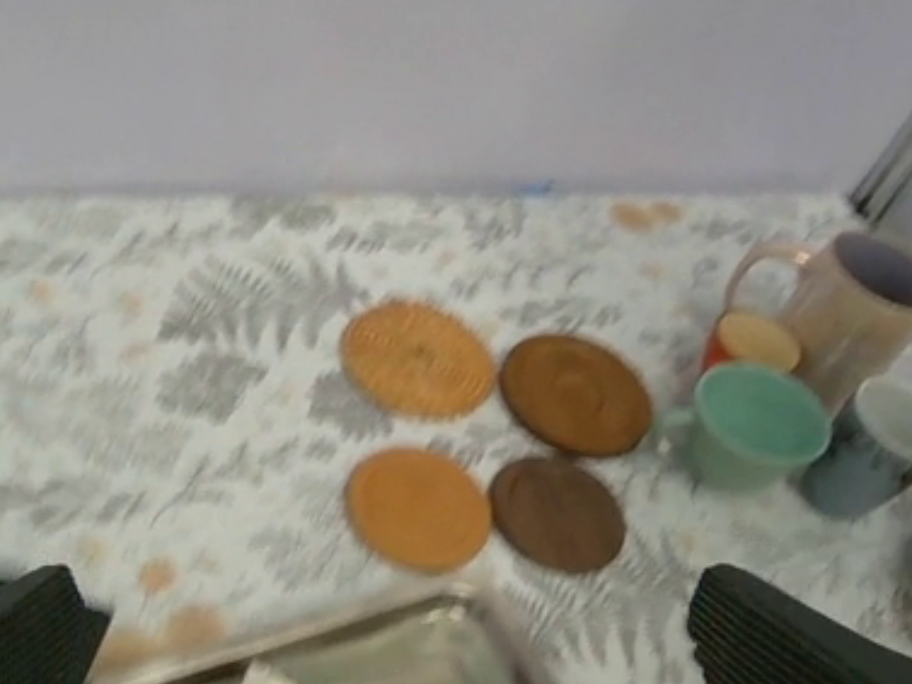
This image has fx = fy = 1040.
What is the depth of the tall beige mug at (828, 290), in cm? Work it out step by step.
Actual span ≈ 11.5 cm
Endpoints: (783, 245), (896, 357)
Span in the image = √((896 − 783)² + (357 − 245)²) = 159 px
Depth = focal length × actual span / span in the image = 1040 × 11.5 / 159 = 75.2 cm
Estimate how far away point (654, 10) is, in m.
0.77
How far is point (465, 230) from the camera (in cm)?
81.9
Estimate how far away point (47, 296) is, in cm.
67.2
